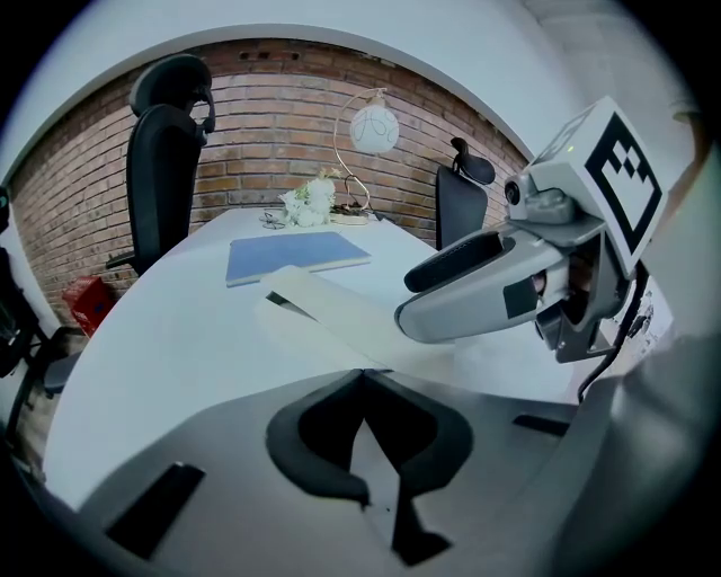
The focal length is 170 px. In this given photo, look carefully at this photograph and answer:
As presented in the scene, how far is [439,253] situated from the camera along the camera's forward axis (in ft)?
0.531

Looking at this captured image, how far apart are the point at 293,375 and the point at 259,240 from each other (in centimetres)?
26.6

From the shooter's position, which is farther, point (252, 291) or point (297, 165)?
point (297, 165)

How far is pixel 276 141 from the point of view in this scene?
47.9 centimetres

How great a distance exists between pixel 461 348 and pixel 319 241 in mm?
283

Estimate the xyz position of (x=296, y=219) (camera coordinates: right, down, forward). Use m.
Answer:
(-0.172, -0.175, 0.395)

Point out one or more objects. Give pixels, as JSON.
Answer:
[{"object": "case", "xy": [337, 316]}]

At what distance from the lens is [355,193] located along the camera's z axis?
0.707 metres

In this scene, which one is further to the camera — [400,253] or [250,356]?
[400,253]

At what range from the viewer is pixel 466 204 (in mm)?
702

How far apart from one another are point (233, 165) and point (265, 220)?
360 millimetres

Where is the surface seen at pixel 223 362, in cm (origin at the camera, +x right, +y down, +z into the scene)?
(-11.0, 5.8, 10.4)

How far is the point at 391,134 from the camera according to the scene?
0.350m

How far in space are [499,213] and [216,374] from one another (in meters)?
1.711

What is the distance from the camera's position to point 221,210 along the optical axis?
0.534 m

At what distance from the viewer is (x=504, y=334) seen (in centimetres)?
17.9

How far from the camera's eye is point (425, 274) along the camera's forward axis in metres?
0.165

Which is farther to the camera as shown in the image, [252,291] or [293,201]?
[293,201]
